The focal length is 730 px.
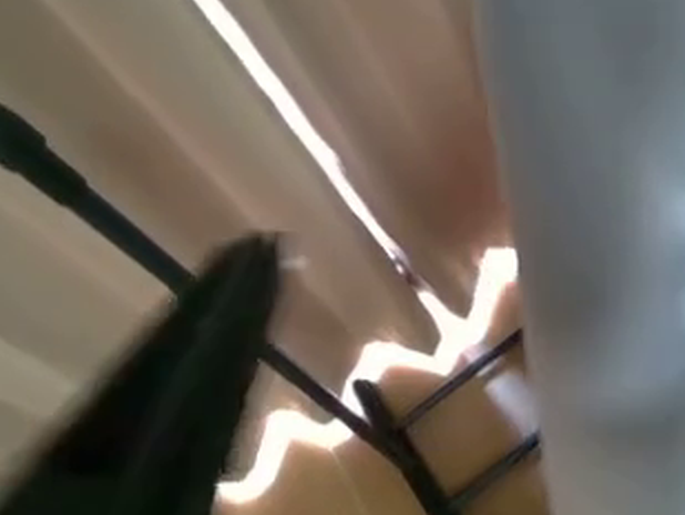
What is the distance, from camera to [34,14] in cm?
69.4

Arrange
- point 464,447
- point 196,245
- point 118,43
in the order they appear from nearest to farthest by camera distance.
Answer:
point 118,43
point 196,245
point 464,447

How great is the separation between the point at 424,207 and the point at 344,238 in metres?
0.13

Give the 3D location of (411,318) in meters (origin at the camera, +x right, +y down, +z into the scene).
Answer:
(0.107, 0.095, 1.133)

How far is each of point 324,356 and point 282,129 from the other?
0.46m

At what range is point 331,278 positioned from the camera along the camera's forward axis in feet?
3.45

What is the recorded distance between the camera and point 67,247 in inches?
33.26

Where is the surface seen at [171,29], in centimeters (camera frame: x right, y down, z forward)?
(-15.1, -20.6, 70.1)

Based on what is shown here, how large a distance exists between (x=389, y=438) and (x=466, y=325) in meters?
0.23

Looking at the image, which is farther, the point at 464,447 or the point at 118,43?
the point at 464,447

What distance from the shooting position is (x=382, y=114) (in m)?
0.88

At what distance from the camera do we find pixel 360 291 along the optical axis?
1074 millimetres

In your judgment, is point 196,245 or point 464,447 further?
point 464,447

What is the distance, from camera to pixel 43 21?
27.66 inches

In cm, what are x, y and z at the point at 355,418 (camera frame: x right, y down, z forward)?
(1.7, 20.5, 93.1)

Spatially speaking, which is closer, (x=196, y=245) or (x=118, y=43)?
(x=118, y=43)

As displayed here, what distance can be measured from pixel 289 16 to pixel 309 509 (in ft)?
2.61

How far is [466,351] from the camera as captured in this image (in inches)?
47.46

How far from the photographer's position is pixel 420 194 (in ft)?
3.27

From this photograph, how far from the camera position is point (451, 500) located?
109.3 cm

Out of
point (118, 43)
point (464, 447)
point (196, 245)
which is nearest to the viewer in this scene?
point (118, 43)

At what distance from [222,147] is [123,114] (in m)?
0.10

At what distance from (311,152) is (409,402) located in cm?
52.6
